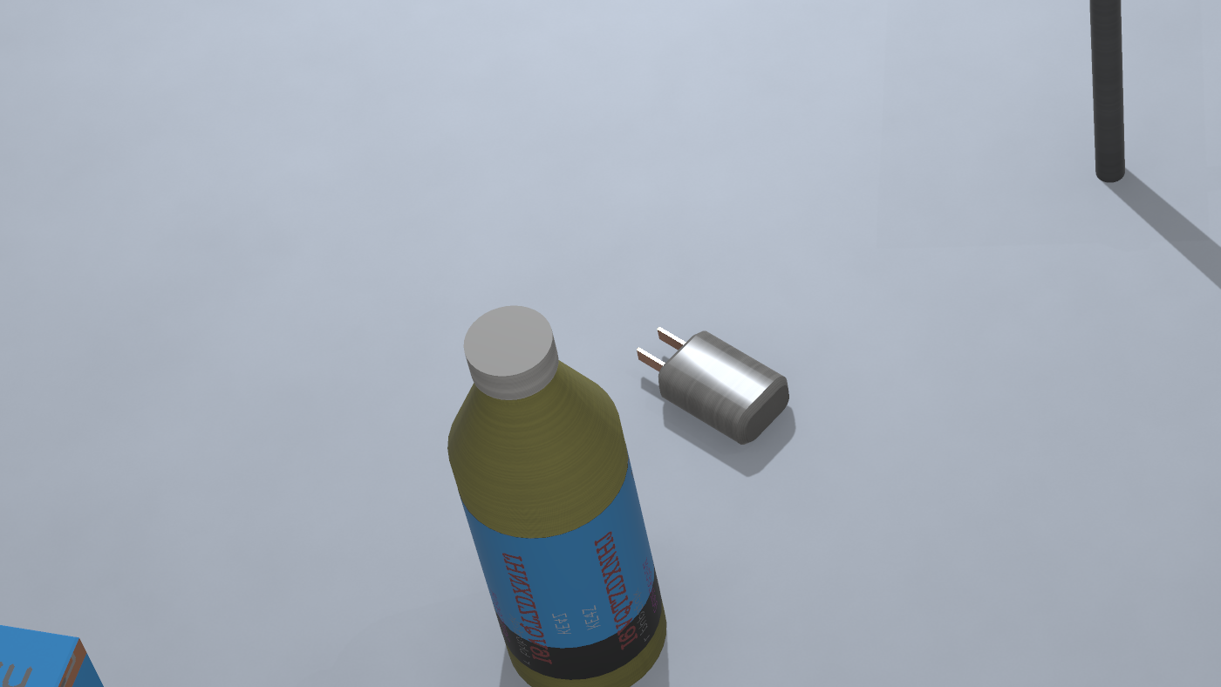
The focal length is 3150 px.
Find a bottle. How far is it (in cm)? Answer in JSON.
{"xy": [554, 510], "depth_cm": 107.3}
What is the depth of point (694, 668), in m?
1.168
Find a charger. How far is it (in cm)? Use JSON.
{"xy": [719, 384], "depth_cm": 122.4}
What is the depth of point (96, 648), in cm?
121.2
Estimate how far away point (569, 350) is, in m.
1.271
